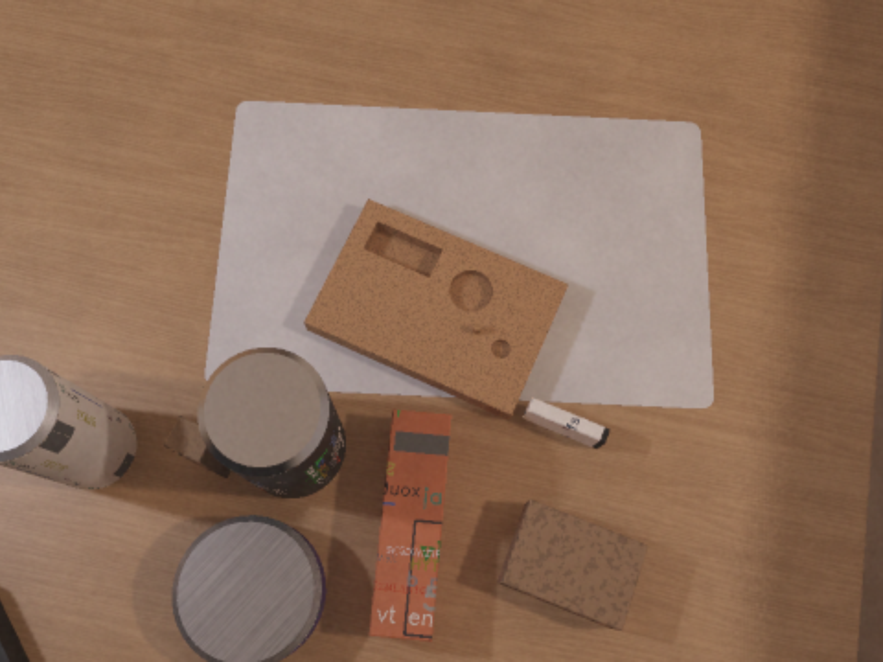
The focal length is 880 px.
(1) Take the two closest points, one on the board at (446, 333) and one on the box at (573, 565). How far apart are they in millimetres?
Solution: 53
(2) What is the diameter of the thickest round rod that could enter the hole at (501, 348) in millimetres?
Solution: 12
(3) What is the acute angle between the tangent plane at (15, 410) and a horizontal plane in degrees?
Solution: 0
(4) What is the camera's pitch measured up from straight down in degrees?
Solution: 16
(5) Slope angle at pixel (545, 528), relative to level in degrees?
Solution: 0
